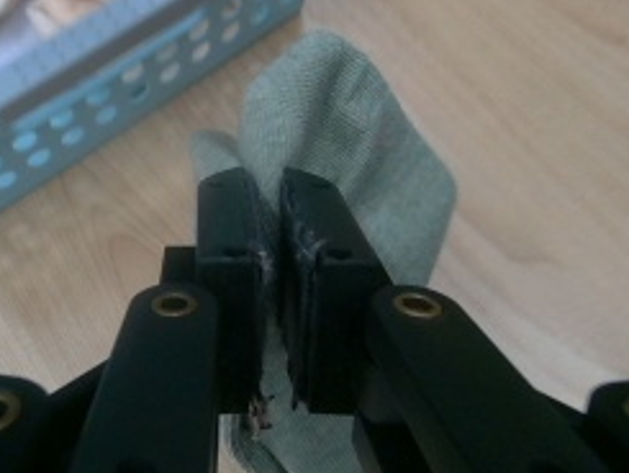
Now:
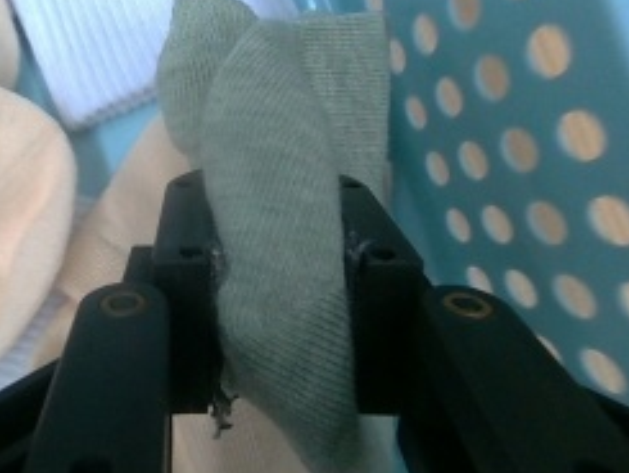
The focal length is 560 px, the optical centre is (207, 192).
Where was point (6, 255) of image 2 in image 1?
out of view
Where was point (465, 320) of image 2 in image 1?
on the gripper
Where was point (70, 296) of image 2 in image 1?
out of view
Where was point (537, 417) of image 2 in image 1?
on the gripper
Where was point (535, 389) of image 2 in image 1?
on the gripper
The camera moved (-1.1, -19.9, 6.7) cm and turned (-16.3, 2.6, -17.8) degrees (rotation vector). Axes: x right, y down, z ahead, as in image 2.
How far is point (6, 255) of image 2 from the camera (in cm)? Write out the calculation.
Same point in image 1: out of view, so can't triangulate
Depth ≈ 13.7 cm
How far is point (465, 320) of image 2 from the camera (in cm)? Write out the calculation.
Same point in image 1: it moves with the camera, so can't triangulate
Depth ≈ 6.8 cm
